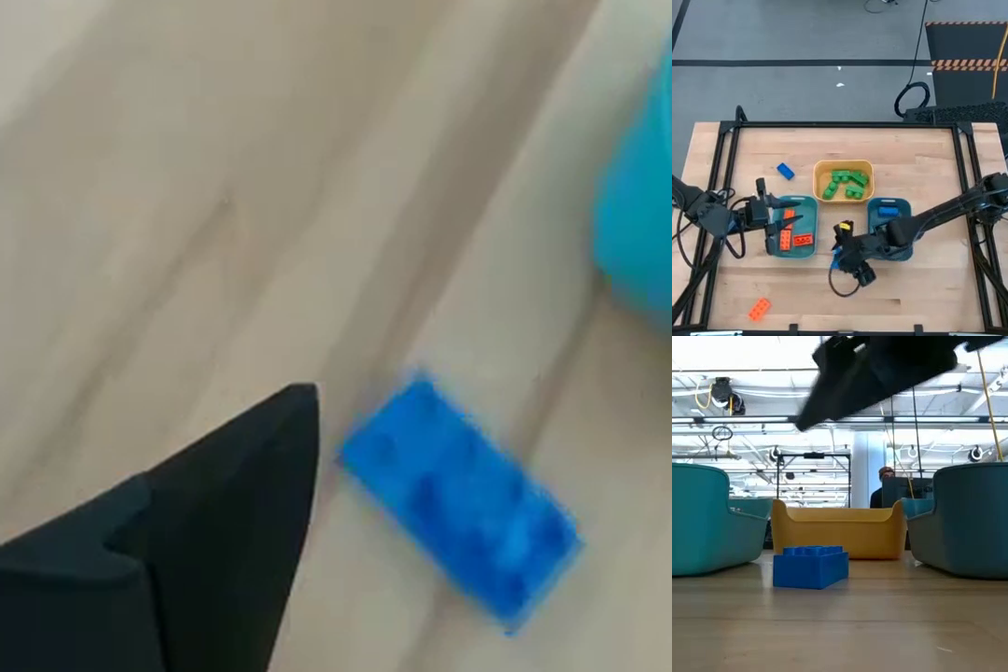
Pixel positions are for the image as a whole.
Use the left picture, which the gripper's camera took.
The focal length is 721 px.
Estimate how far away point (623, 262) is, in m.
0.205
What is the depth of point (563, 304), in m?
0.227
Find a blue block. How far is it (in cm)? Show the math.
Position in the image: (458, 501)
Opposite edges: (373, 411), (549, 587)
Apparent size = sqrt((549 - 373)**2 + (587 - 411)**2) = 249 px
Actual size ~ 6.4 cm
Depth = focal length * actual size / apparent size = 721 * 6.4 / 249 = 18.5 cm
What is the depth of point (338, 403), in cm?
20.3
